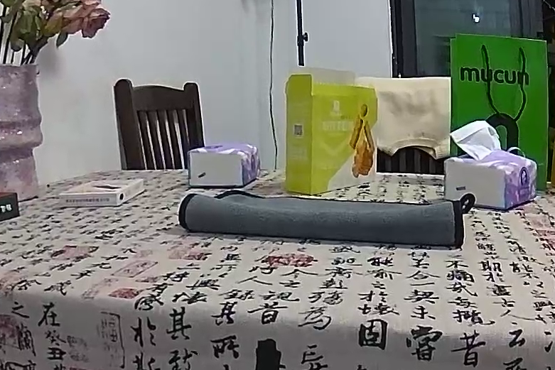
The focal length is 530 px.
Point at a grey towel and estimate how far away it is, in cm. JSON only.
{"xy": [235, 211], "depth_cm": 55.0}
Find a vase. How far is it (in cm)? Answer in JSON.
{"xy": [6, 134], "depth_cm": 81.3}
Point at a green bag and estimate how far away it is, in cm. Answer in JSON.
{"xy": [499, 77], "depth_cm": 79.9}
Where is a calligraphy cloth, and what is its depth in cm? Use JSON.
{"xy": [271, 355], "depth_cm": 33.8}
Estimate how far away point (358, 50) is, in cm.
218.5
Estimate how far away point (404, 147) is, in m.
1.696
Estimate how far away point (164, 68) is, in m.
1.545
